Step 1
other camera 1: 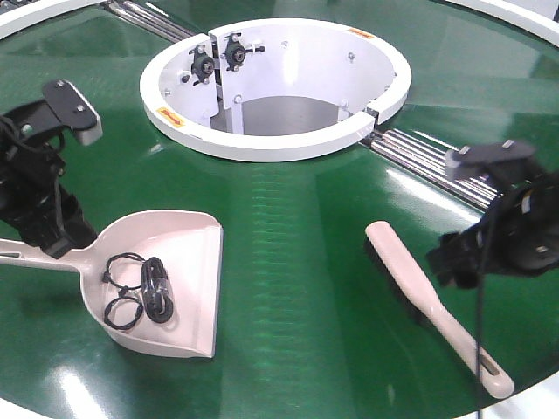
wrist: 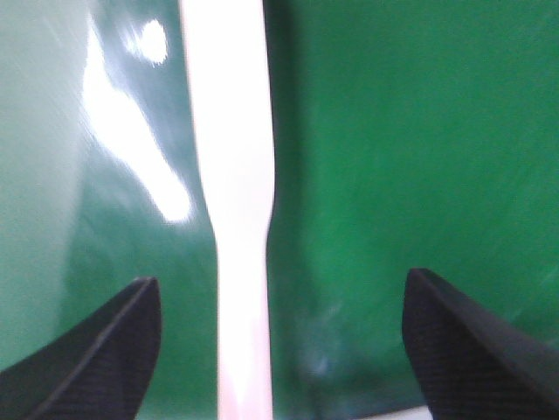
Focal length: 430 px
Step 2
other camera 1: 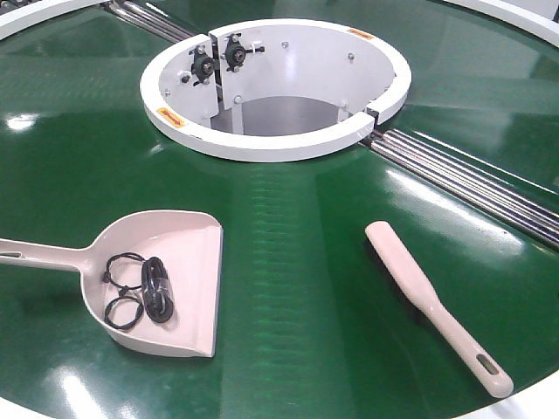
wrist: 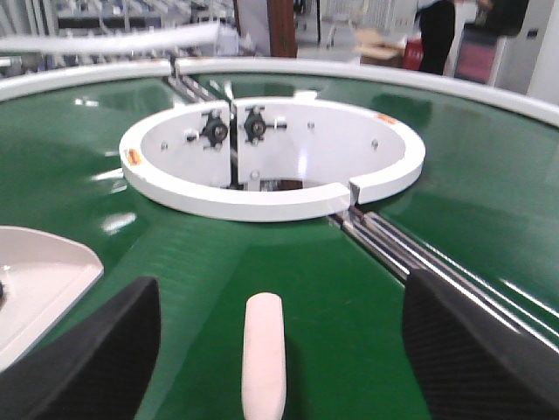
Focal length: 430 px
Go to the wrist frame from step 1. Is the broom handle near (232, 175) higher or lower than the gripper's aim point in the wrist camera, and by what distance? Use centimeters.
up 0.7 centimetres
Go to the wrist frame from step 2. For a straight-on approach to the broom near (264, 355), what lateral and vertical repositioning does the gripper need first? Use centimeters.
left 1.1 centimetres, down 20.1 centimetres
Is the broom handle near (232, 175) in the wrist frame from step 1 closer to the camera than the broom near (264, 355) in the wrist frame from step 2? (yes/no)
yes
